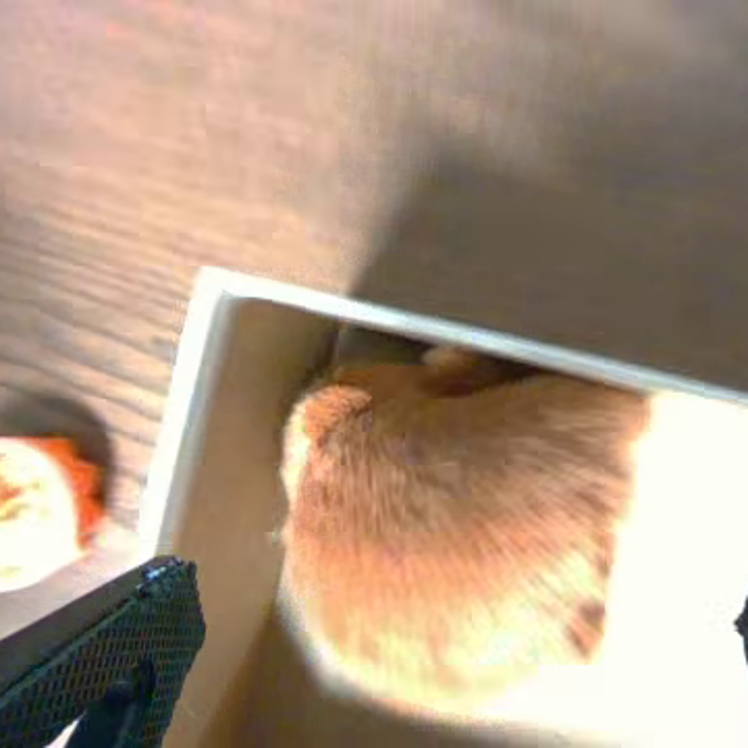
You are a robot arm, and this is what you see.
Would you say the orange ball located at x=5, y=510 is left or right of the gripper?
left
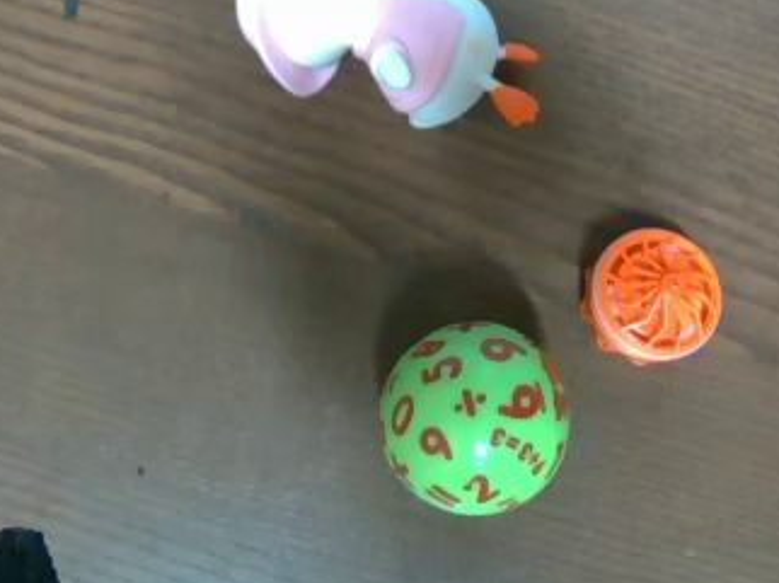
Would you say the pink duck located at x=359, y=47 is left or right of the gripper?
left
